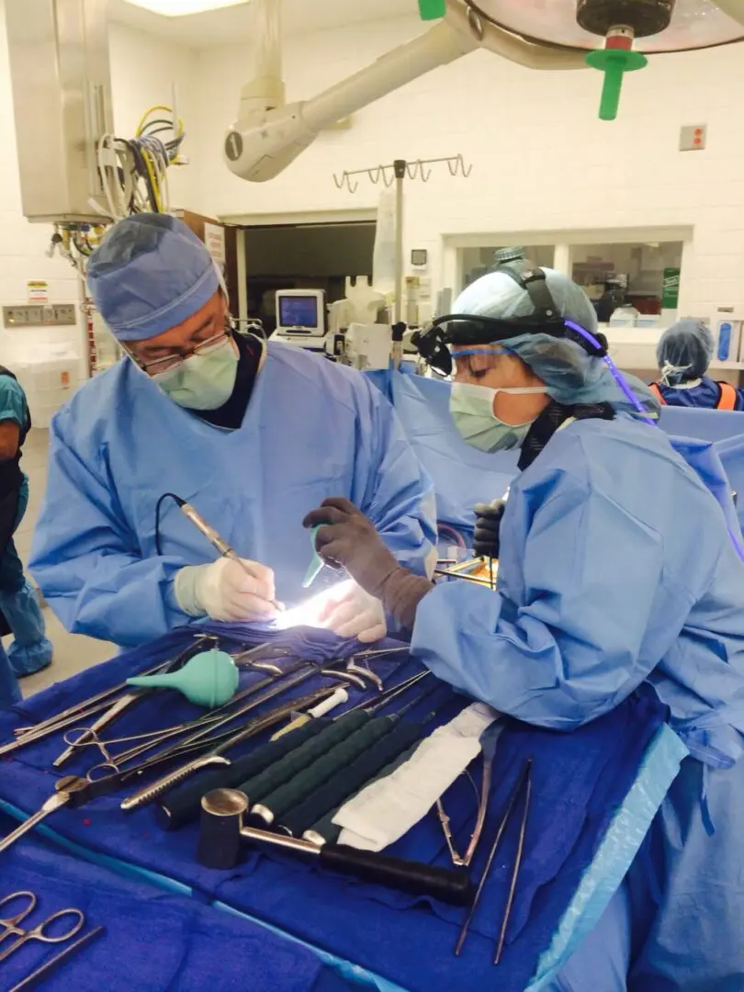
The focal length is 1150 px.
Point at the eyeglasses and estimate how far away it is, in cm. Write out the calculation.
Pixel: (184, 355)
Opposite edges: (140, 368), (231, 333)
Span in pixels = √((231 − 140)² + (368 − 333)²) = 97 px
Actual span ≈ 13.6 cm
Depth = focal length × actual span ÷ span in pixels = 1150 × 13.6 ÷ 97 = 161.2 cm
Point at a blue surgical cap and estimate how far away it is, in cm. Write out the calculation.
Pixel: (549, 349)
Opposite edges: (480, 277), (657, 411)
Span in pixels = √((657 − 480)² + (411 − 277)²) = 222 px
Actual span ≈ 27.6 cm
Depth = focal length × actual span ÷ span in pixels = 1150 × 27.6 ÷ 222 = 143.0 cm
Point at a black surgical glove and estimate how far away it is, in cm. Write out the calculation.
Pixel: (366, 558)
Opposite edges: (319, 507), (414, 617)
Span in pixels = √((414 − 319)² + (617 − 507)²) = 145 px
Actual span ≈ 18.7 cm
Depth = focal length × actual span ÷ span in pixels = 1150 × 18.7 ÷ 145 = 148.3 cm
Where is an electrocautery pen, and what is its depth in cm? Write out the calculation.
Pixel: (218, 541)
Opposite edges: (174, 496), (282, 609)
Span in pixels = √((282 − 174)² + (609 − 496)²) = 156 px
Actual span ≈ 20.1 cm
Depth = focal length × actual span ÷ span in pixels = 1150 × 20.1 ÷ 156 = 148.2 cm
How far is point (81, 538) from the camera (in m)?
1.597
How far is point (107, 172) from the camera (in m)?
1.727
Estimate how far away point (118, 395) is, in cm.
165.4
